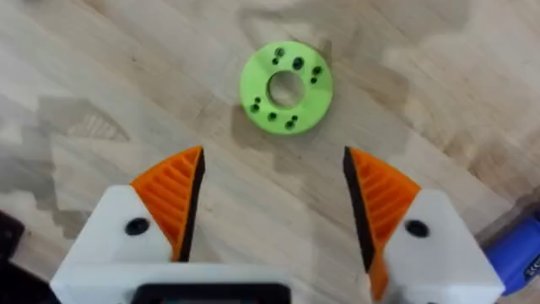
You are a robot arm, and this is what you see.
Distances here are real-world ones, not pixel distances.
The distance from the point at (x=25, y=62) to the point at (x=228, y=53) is 22.0 centimeters.
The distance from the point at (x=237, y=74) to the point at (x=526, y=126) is 29.5 centimeters.
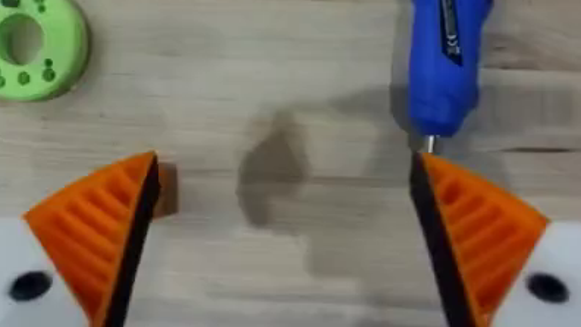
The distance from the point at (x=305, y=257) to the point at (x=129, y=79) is 19.1 centimeters.
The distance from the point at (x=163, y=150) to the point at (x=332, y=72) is 14.1 centimeters.
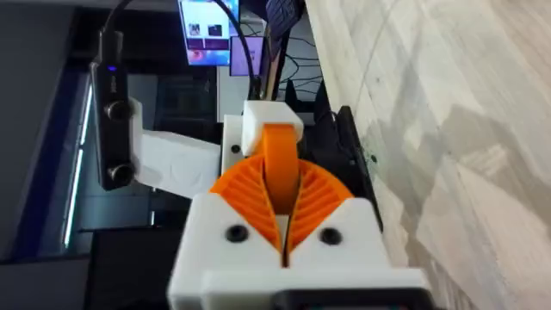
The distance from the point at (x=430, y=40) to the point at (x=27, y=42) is 288.6 centimeters.
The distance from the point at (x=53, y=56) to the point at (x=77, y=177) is 93.3 centimeters.
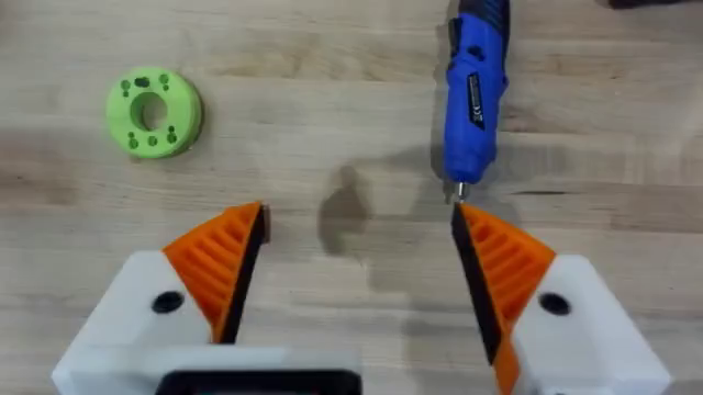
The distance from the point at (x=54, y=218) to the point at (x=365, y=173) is 32.4 centimeters.
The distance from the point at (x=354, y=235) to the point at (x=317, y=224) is 3.8 centimeters.
